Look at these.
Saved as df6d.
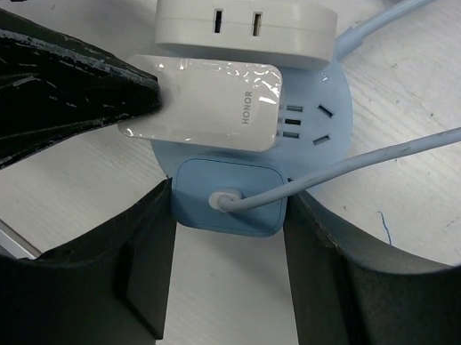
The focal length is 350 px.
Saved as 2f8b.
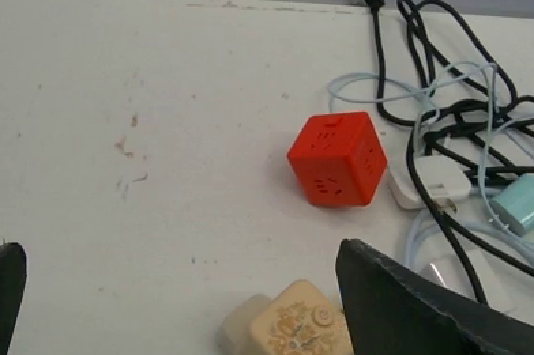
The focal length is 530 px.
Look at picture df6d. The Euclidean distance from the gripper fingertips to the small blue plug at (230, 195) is 3cm.
